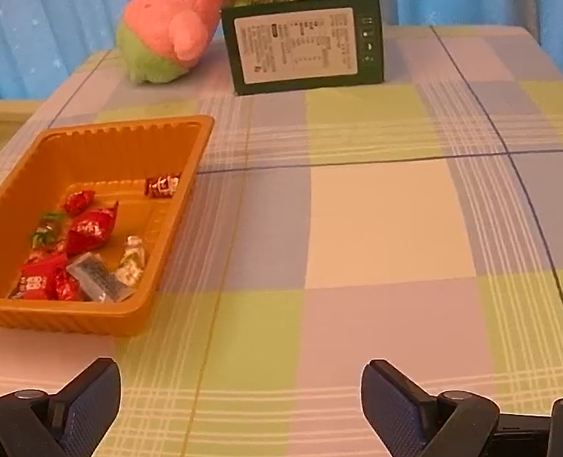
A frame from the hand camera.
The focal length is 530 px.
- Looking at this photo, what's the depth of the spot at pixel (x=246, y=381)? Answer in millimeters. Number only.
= 388
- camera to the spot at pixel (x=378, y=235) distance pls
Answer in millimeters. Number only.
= 490
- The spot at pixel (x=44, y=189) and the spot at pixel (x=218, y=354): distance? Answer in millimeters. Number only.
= 304
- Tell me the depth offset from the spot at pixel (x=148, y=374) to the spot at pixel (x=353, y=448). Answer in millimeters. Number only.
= -64
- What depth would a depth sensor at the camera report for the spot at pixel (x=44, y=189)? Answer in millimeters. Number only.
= 566
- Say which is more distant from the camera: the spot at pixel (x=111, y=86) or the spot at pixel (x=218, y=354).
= spot at pixel (x=111, y=86)
